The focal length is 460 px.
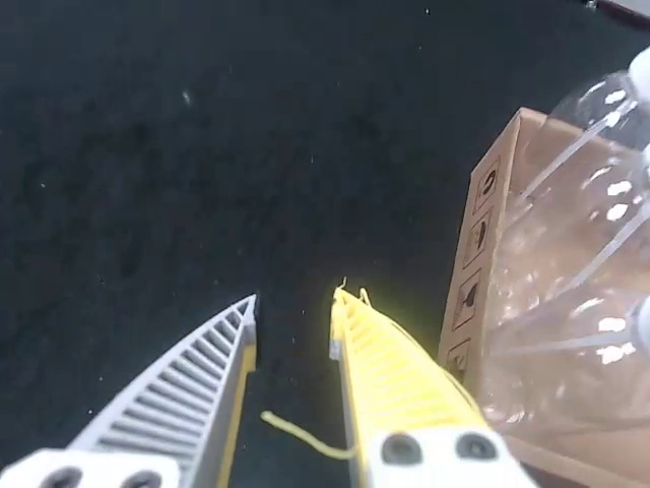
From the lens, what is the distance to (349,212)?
0.244 metres

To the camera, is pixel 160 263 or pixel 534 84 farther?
pixel 534 84

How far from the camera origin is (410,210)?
250mm

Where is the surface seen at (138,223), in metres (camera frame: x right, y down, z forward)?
(-0.086, -0.008, 0.228)

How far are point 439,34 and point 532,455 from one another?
268 mm

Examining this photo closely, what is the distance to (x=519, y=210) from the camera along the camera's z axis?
9.59 inches

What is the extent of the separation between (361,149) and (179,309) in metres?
0.133

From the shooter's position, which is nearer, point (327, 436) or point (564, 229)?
point (327, 436)

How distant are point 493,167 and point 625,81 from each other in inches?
2.80

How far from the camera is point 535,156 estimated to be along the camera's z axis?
0.223m

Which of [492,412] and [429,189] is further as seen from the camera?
[429,189]

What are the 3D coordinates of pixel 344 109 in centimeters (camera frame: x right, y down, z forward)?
(1.9, -7.8, 27.7)

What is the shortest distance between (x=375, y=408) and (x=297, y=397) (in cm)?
11.6

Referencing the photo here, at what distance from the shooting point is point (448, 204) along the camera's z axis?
25.5cm

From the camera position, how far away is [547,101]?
0.302 metres

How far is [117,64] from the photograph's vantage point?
0.891ft

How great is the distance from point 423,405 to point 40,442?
0.537 feet

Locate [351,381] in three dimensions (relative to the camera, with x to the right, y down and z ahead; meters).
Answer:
(0.008, 0.030, 0.099)

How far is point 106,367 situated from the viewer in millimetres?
196

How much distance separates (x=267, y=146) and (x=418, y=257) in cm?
10.2

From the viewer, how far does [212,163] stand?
0.816 feet
